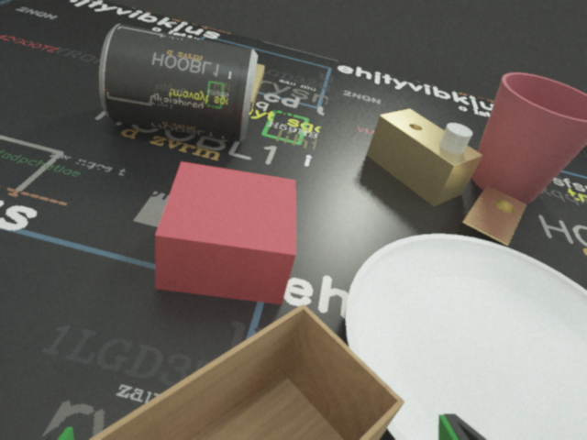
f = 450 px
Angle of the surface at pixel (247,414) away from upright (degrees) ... 90 deg
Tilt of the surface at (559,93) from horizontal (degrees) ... 81 deg
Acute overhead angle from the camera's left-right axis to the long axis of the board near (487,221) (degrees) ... 56 deg
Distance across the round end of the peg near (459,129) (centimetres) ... 2.0 cm
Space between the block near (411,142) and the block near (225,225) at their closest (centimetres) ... 13.0 cm
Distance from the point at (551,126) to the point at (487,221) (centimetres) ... 8.6 cm
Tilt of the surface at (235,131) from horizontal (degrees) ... 66 deg
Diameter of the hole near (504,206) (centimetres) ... 1.7 cm
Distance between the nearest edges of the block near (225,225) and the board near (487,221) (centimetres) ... 13.2 cm
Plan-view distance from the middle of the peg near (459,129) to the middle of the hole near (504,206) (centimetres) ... 5.8 cm
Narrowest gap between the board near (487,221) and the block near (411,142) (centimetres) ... 1.3 cm
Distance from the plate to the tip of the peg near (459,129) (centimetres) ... 1.6 cm
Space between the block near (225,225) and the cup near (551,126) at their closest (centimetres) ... 19.3 cm
